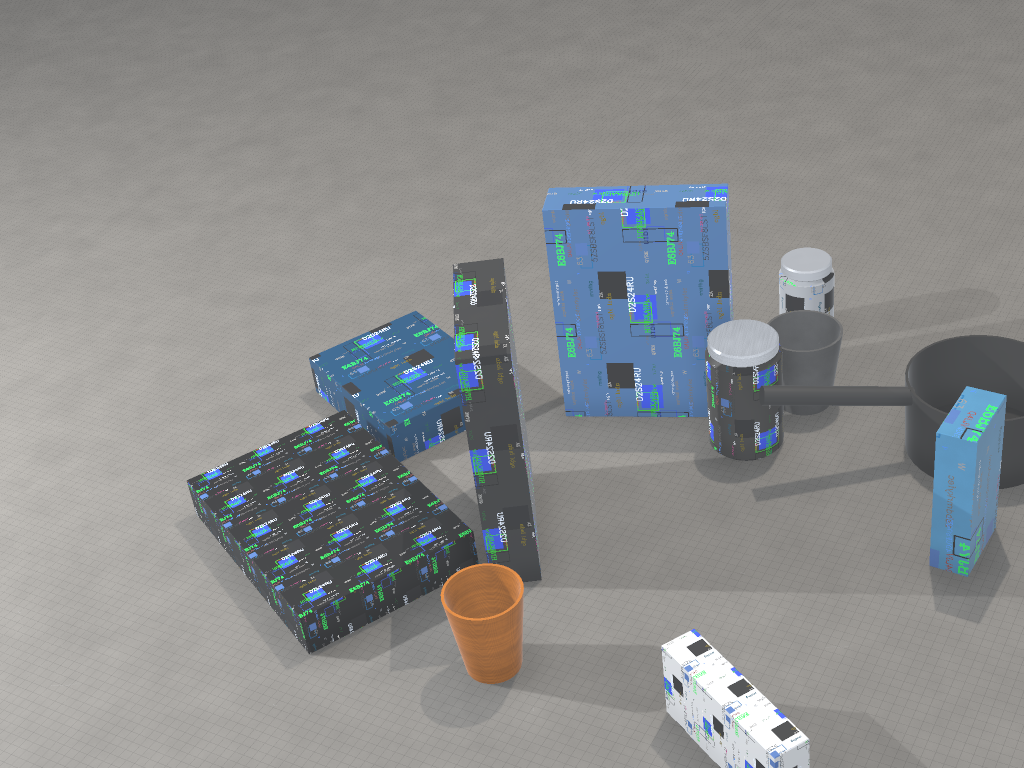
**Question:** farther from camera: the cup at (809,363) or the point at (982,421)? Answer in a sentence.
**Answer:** Of the two, the cup at (809,363) and the point at (982,421), the farther is the cup at (809,363).

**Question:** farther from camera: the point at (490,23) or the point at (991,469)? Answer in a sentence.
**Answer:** Of the two, the point at (490,23) and the point at (991,469), the farther is the point at (490,23).

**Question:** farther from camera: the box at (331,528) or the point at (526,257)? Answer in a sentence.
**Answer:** Of the two, the box at (331,528) and the point at (526,257), the farther is the point at (526,257).

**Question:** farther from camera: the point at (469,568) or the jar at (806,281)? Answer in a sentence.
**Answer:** Of the two, the point at (469,568) and the jar at (806,281), the farther is the jar at (806,281).

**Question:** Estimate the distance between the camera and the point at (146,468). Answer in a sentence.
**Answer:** Relative to the camera, the point at (146,468) sits at a depth of 6.2 ft.

